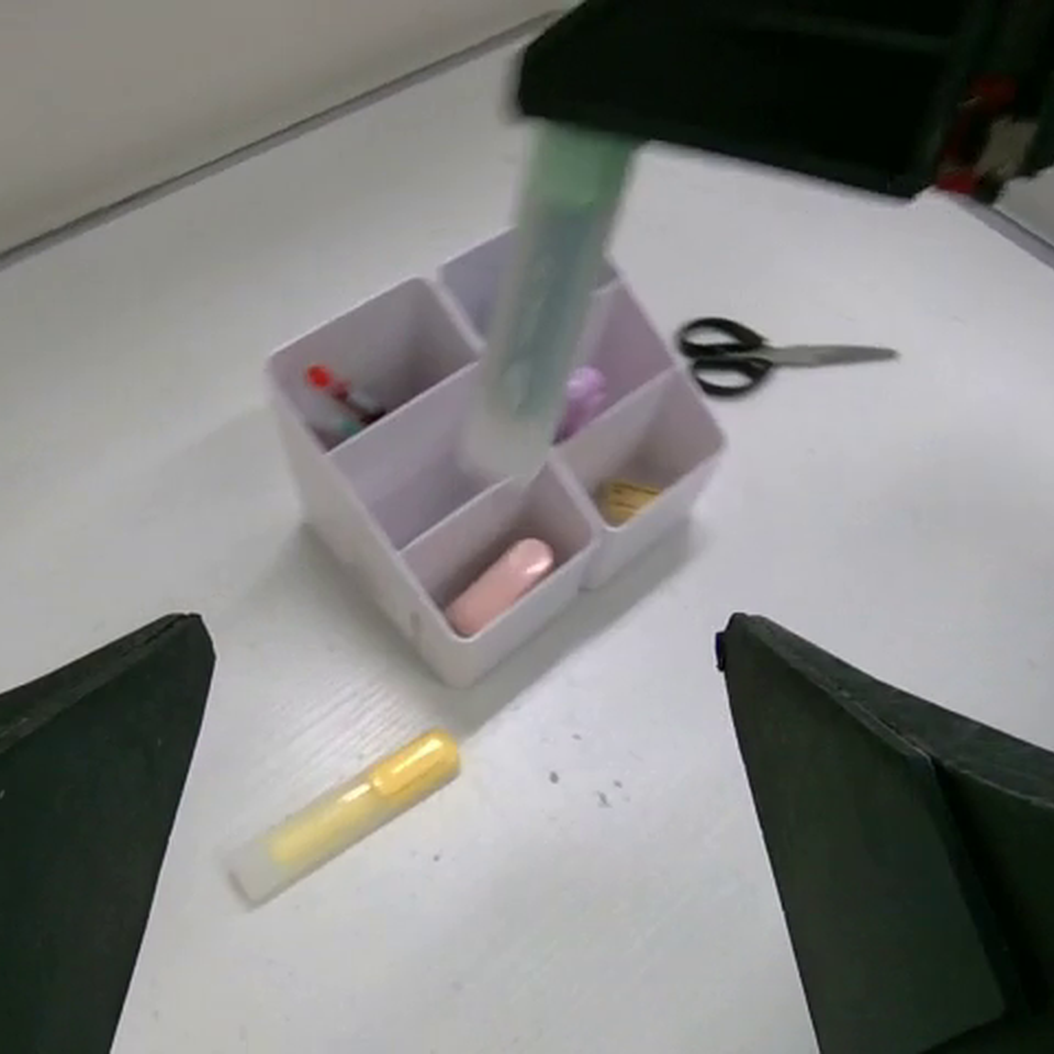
1. Please work out how wide the yellow highlighter at (343, 815) is. Answer in a sentence.
I'd estimate 0.027 m.
2. longest dimension the yellow highlighter at (343, 815)
Tell me briefly.
0.121 m.
3. Camera-to-red pen at (345, 394) range? Answer in a sentence.
The depth is 0.411 m.
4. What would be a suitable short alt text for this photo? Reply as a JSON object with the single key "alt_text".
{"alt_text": "A robot gripper holds a green-capped tube above a desk organiser, with stationery nearby"}
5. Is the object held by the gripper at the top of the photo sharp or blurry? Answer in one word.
Blurry
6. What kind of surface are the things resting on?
A white tabletop
7. From the camera, how far is the yellow highlighter at (343, 815)? Tell me briefly.
About 0.409 m from the camera.
